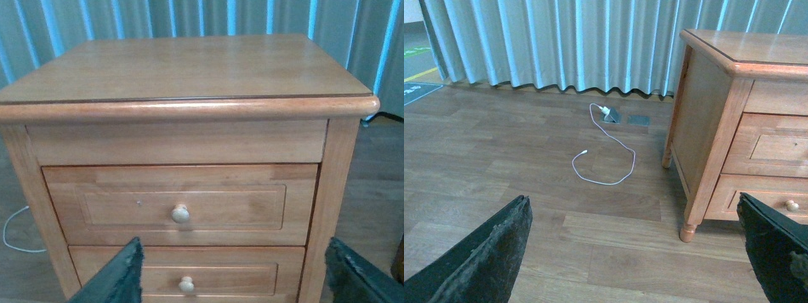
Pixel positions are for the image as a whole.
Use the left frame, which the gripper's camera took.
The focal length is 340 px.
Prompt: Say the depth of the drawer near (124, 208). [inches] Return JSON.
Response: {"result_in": 19.0}

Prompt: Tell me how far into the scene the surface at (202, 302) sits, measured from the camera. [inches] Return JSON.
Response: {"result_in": 22.9}

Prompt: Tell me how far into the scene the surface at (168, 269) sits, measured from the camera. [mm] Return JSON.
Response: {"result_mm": 542}

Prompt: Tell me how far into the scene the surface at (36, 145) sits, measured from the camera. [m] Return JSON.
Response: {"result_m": 0.436}

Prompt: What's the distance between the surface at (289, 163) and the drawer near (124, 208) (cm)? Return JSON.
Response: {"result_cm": 23.7}

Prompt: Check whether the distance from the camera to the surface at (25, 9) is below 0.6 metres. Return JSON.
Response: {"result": false}

